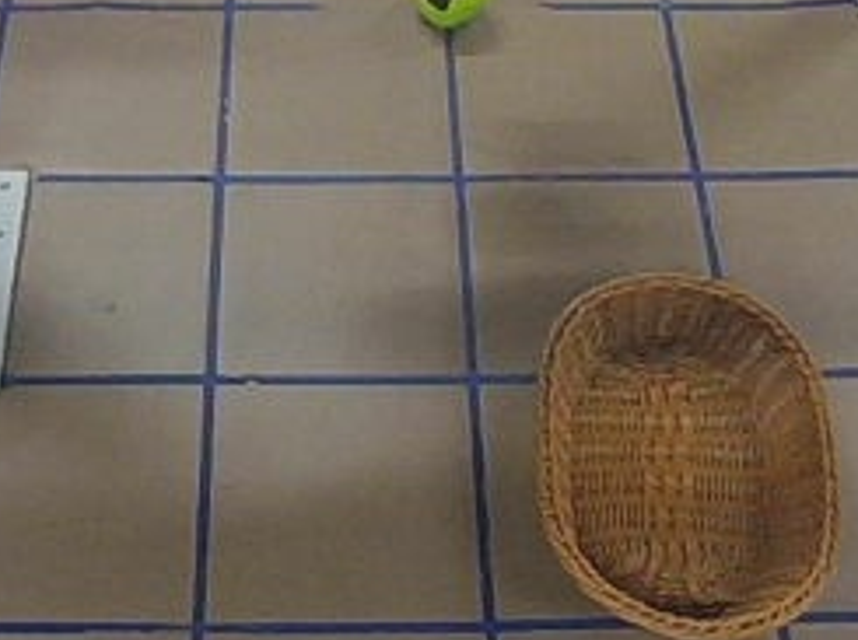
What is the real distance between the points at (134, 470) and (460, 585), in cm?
30.2
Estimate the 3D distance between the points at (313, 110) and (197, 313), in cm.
27.8
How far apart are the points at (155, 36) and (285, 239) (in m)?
0.314
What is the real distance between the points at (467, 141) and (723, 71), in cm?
29.1
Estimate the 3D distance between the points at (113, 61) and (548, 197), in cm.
48.7
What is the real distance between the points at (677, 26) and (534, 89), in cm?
18.6
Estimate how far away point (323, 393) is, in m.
1.177
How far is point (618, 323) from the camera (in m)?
1.167
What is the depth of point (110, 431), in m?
1.157
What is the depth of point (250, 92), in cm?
135.6
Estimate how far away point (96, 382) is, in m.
1.183
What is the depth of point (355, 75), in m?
1.367
